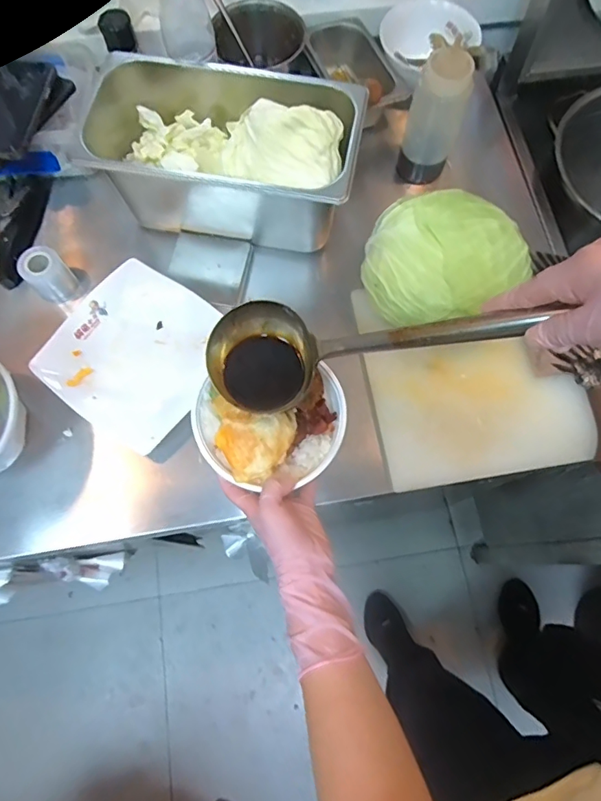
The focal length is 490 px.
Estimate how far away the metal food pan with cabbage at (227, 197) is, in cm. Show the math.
Opposite edges: (80, 128), (355, 171)
Real size ≈ 35.5 cm
Size in the image = √((355 − 80)² + (171 − 128)²) = 278 px
Depth = focal length × real size / size in the image = 490 × 35.5 / 278 = 62.6 cm
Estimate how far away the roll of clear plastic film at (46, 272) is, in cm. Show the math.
Opposite edges: (27, 249), (70, 302)
Real size ≈ 9.0 cm
Size in the image = √((70 − 27)² + (302 − 249)²) = 68 px
Depth = focal length × real size / size in the image = 490 × 9.0 / 68 = 64.9 cm
